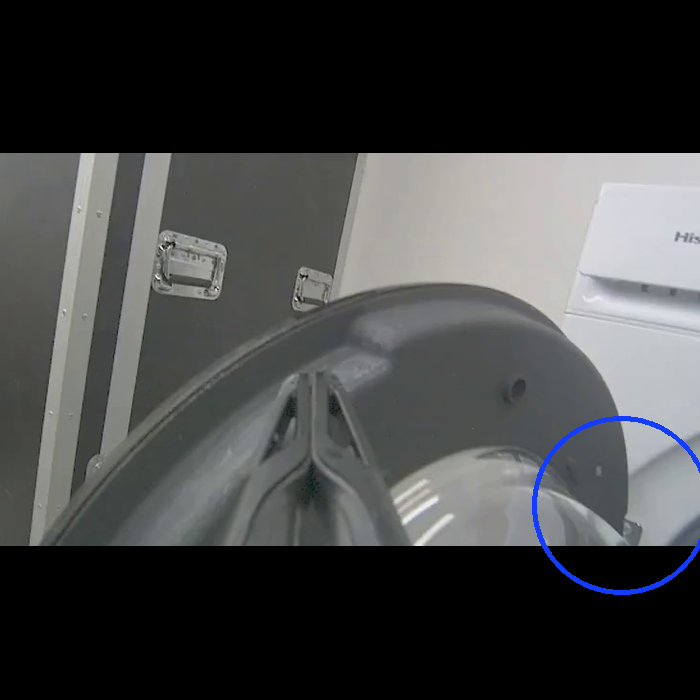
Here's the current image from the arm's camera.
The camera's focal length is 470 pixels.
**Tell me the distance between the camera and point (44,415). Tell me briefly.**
Estimated at 666 mm.

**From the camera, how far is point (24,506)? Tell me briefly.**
694 mm, roughly.

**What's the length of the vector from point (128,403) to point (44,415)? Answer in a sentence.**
They're about 125 mm apart.

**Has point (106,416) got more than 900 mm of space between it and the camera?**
No.

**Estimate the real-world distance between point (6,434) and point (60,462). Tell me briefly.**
138 mm

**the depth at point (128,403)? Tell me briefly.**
Looks like 755 mm.

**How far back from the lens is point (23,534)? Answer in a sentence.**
I'd say 697 mm.

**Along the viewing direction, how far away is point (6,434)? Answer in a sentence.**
The depth is 723 mm.

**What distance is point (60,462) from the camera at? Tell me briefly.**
Estimated at 676 mm.

